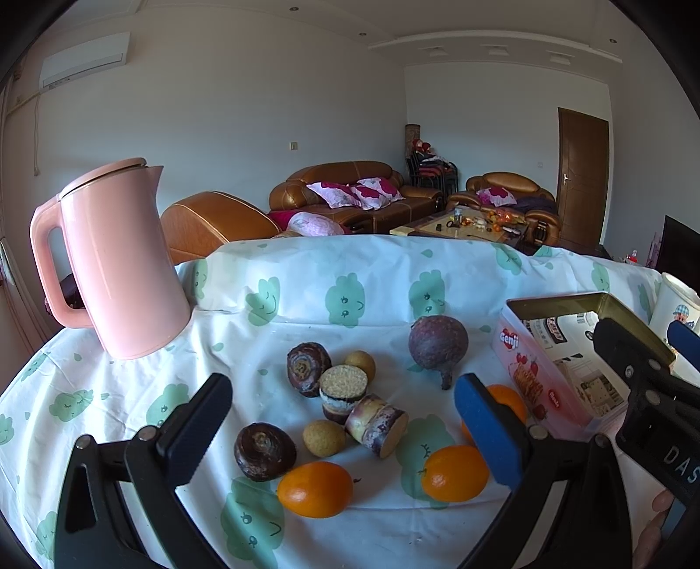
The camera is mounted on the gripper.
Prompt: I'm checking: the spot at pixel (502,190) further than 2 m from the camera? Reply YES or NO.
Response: YES

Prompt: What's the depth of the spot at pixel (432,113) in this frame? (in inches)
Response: 136.7 in or so.

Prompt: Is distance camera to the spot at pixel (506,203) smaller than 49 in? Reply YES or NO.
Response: NO

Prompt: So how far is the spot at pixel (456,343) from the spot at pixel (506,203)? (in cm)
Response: 347.5 cm or so.

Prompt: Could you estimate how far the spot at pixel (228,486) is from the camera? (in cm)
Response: Depth: 12.6 cm.

